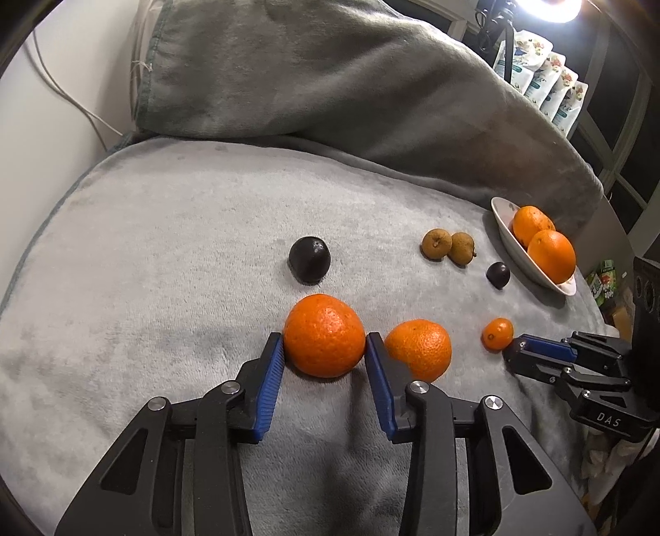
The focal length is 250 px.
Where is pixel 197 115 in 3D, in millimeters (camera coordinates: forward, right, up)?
(217, -142, 177)

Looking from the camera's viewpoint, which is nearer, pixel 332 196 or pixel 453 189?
pixel 332 196

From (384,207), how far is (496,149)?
0.21 m

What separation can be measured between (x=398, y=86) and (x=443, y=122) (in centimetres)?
7.4

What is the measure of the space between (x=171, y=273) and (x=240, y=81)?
0.704ft

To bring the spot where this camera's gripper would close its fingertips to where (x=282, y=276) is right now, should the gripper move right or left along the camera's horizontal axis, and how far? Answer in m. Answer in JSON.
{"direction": "left", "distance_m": 0.025}

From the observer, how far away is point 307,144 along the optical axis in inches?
10.50

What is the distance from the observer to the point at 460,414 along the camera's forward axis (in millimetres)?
66

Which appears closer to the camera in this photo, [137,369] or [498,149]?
[137,369]

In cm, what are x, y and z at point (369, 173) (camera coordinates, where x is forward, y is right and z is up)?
(27.3, 5.2, 11.5)

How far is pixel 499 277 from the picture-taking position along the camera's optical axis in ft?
0.65

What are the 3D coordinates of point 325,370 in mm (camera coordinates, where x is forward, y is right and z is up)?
(107, 0, -43)

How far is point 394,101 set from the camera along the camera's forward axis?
22.8 centimetres

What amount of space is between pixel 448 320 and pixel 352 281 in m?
0.07

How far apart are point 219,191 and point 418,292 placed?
0.568ft

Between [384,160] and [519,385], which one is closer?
[519,385]

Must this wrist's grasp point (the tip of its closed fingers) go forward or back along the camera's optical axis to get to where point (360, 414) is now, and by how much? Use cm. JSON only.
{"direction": "back", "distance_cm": 2.3}

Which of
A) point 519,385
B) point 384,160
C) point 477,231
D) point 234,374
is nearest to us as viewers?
point 234,374

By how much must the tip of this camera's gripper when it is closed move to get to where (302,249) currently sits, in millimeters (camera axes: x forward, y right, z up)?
(18, -13, 49)

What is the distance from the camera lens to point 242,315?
128mm

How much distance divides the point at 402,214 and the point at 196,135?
0.806 ft

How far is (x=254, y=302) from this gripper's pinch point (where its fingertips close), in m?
0.04

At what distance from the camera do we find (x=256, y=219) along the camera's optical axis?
17.8 cm

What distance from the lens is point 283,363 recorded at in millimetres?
113

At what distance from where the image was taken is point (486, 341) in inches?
6.04

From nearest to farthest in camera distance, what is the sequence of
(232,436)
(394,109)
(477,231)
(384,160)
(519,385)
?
(232,436)
(519,385)
(394,109)
(477,231)
(384,160)

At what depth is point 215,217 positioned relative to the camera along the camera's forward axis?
0.551 feet
